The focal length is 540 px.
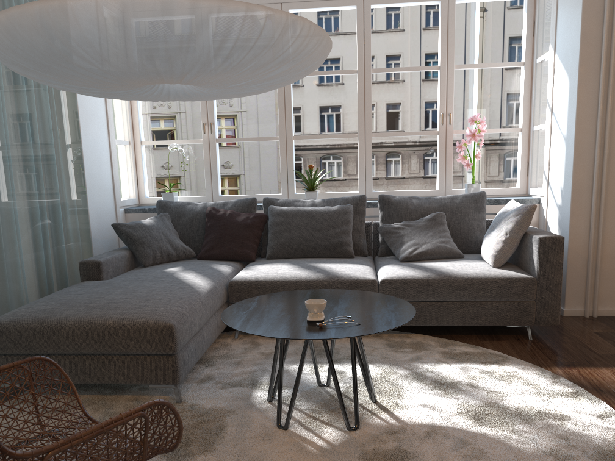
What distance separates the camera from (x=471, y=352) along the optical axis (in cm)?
309

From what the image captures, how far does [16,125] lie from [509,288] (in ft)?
10.2

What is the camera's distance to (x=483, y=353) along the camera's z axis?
10.1ft

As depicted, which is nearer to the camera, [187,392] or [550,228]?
[187,392]

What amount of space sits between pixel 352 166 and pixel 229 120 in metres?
14.8

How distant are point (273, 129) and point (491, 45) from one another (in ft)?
77.0

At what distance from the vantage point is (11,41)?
1.97 meters

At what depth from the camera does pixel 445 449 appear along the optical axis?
2.00m

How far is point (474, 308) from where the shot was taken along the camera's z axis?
3.30 metres

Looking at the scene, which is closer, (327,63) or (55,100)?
(55,100)

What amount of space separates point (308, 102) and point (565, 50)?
5763cm

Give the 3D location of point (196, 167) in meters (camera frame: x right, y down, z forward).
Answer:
(-12.76, -7.19, 62.56)

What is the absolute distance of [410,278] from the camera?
11.0 ft

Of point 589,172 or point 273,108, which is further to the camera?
point 273,108

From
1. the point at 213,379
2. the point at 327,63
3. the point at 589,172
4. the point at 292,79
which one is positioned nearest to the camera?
the point at 292,79

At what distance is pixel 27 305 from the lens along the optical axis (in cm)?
281

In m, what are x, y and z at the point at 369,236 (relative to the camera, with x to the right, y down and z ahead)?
(0.49, 0.05, 4.26)

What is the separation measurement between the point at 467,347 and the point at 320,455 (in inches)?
59.3

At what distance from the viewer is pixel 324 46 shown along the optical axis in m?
2.32

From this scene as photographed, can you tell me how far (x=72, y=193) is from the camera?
3.84 meters

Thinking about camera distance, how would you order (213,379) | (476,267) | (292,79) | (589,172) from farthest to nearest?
(589,172) > (476,267) > (213,379) > (292,79)

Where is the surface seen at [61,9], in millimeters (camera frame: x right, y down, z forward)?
(-788, -707, 1791)

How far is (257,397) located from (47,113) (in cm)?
237
